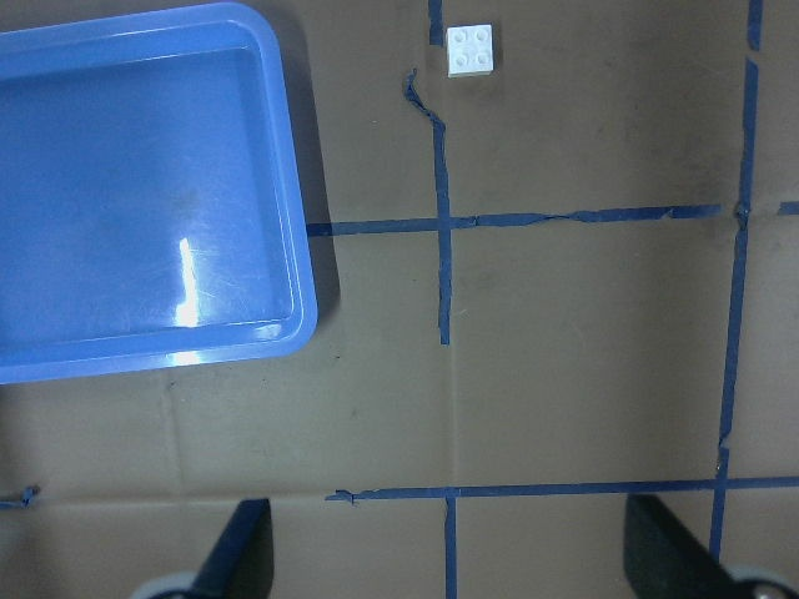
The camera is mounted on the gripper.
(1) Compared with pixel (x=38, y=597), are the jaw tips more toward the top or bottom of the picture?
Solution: top
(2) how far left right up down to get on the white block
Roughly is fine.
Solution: 37 mm right / 207 mm up
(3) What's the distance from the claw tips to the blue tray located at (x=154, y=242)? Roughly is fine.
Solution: 399 mm
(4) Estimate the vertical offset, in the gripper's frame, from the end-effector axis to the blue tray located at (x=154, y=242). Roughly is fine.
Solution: 69 mm up
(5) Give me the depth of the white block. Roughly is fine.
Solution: 423 mm
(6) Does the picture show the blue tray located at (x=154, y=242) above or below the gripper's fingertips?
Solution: above
